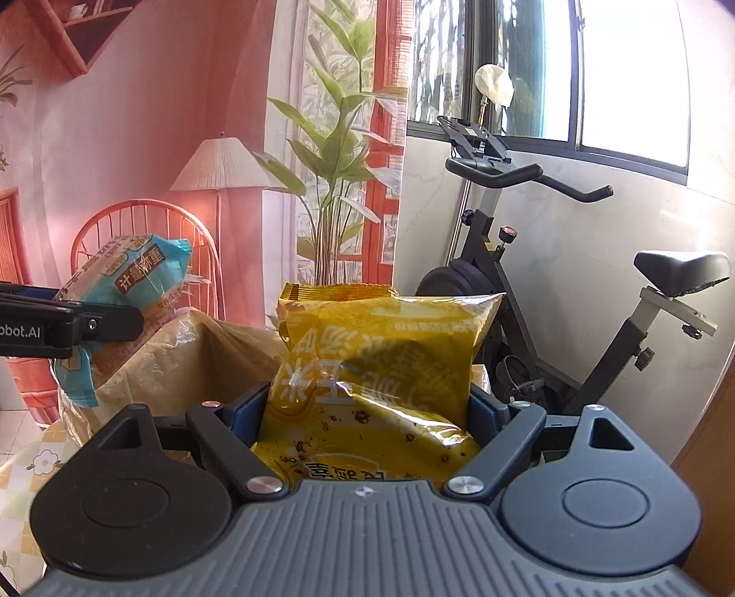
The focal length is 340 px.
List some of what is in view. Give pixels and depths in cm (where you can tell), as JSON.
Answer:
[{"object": "exercise bike", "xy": [501, 278], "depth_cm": 90.2}, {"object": "bread pack", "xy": [138, 280]}, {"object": "flowered tablecloth", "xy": [28, 469]}, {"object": "tan bag-lined container", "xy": [193, 358], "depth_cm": 29.9}, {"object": "yellow snack bag", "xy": [381, 368], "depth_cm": 11.1}]

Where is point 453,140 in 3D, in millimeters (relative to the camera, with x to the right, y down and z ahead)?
(247, -454, 854)

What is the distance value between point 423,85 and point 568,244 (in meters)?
0.89

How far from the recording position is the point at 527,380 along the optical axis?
68.4 centimetres

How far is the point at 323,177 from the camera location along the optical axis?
2.523ft

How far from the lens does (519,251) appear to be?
1120 mm

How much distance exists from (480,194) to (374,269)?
43.2 cm

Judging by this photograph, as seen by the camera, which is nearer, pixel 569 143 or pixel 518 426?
pixel 518 426

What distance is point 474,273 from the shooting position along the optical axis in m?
0.97

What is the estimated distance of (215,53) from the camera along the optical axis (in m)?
0.53

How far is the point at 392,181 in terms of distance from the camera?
84.9cm

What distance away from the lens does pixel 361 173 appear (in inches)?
31.72

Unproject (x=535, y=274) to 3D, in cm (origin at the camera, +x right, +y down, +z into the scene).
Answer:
(59.0, -10.1, 107.9)

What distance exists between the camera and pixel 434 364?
11.1cm

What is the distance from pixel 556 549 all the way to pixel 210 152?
77.6 centimetres

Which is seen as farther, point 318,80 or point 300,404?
point 318,80

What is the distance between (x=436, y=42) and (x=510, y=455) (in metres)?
1.62
